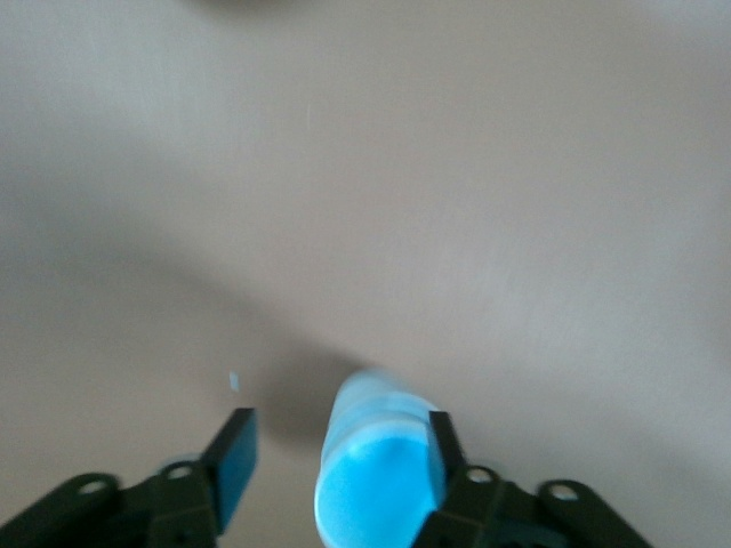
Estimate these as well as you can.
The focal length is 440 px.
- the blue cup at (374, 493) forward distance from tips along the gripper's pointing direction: 0.019 meters
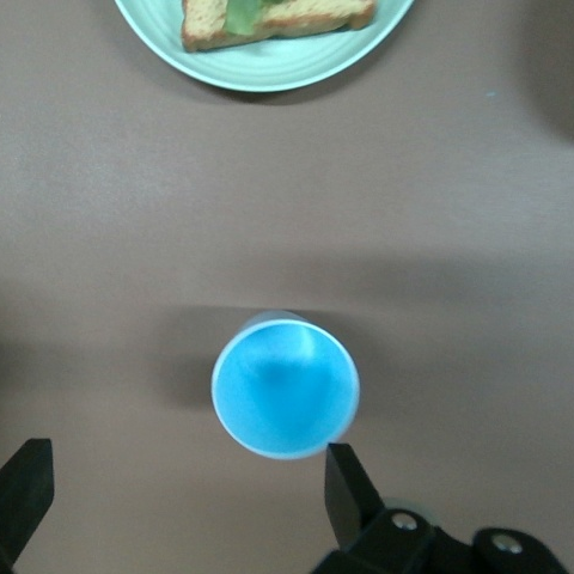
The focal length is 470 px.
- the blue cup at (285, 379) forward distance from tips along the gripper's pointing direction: 0.160 meters
